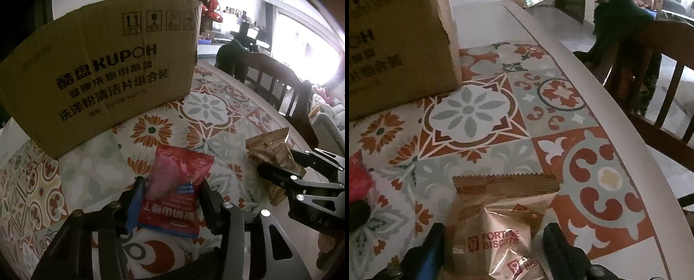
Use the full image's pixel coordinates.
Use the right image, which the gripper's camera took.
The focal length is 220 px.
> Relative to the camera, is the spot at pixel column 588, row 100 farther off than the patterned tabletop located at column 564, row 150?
yes
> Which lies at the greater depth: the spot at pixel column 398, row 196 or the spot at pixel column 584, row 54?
the spot at pixel column 584, row 54
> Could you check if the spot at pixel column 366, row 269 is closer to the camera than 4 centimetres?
no
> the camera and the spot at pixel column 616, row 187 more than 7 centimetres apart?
yes
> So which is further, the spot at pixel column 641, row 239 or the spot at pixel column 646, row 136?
the spot at pixel column 646, row 136
